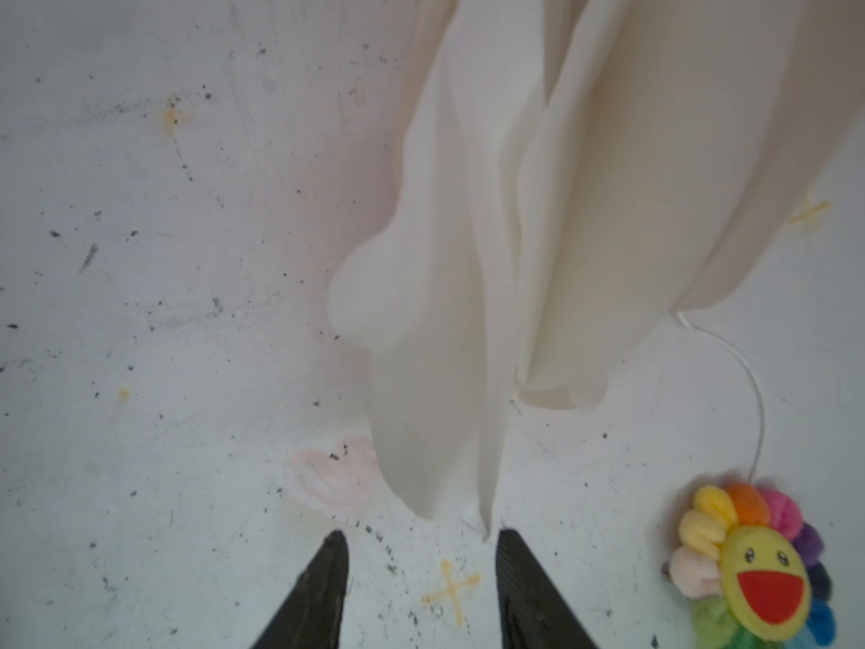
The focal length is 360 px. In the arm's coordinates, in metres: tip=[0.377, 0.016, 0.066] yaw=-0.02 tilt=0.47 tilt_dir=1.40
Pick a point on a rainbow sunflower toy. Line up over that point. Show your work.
Rainbow sunflower toy: pixel (748, 569)
Spot straight below the gripper: (408, 472)
Offset right in the picture ≈ 0.138 m
Offset up in the picture ≈ -0.036 m
Picture right, in the arm's axes = (cos(yaw), sin(yaw)) = (cos(-0.02), sin(-0.02)) = (1.000, -0.020)
Picture up, in the arm's axes = (-sin(yaw), cos(yaw)) = (0.020, 1.000)
Move = offset right × picture right + offset up × picture up = 0.138 × (1.000, -0.020) + (-0.036) × (0.020, 1.000) = (0.137, -0.039) m
Goal = tip + move = (0.377, 0.016) + (0.137, -0.039) = (0.514, -0.023) m
Distance to move = √(0.137² + (-0.039)²) = 0.142 m
Lined up before moving (within 0.02 m)? 0.142 ≥ 0.02, so no
